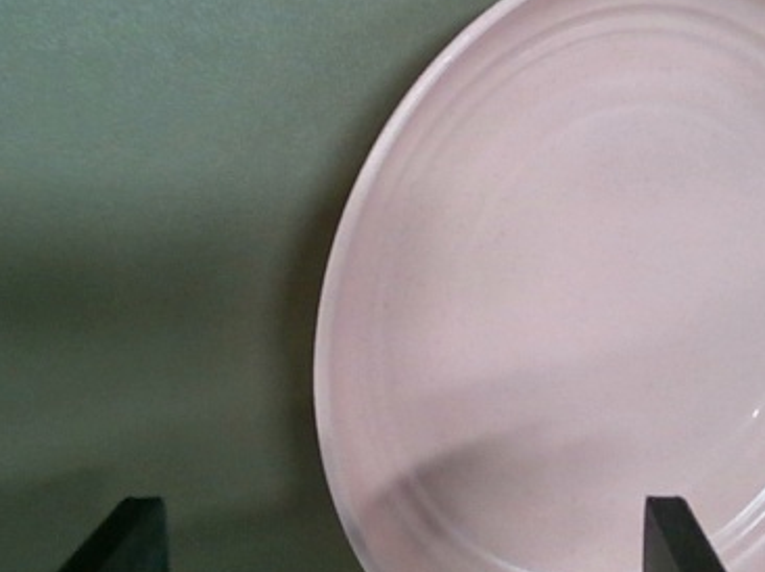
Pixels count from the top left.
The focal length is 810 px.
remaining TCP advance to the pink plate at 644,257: 6.3 centimeters
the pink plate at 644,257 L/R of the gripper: right
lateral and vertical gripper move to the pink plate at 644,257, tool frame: 6.2 centimeters to the right; 4.4 centimeters up
